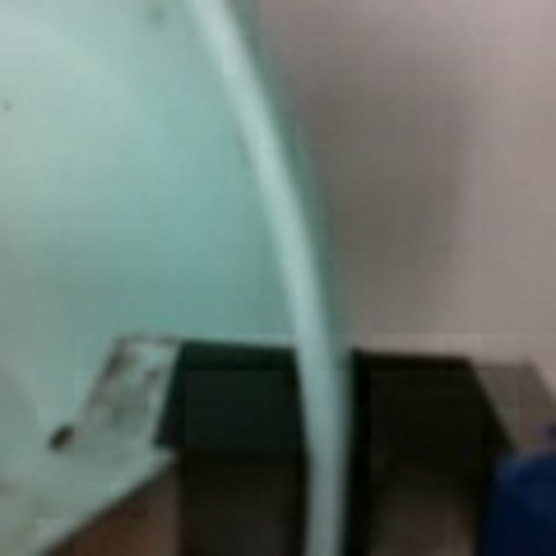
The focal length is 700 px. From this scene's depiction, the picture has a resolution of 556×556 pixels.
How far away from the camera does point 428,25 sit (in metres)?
0.18

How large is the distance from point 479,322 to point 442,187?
4.2cm

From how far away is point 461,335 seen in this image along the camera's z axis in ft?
0.69

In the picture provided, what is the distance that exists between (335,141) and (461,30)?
0.04m

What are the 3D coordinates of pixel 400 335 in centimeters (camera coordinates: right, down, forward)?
(3.0, 1.1, 20.8)

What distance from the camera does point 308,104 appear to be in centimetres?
19.8

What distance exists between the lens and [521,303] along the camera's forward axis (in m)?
0.20

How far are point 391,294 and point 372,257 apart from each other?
1.2 cm

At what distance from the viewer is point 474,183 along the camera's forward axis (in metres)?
0.20

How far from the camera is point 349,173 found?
200 millimetres

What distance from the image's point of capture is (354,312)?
205mm

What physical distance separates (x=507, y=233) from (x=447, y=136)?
0.03 m

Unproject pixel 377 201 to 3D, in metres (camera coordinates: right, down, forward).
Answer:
(0.022, -0.028, 0.201)

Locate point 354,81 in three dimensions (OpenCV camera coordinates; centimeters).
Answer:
(1.5, -6.0, 19.2)

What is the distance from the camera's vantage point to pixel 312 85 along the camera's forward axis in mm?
195

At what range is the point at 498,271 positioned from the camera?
7.93 inches

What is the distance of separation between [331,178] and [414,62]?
1.49 inches

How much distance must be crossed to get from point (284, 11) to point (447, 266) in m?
0.08
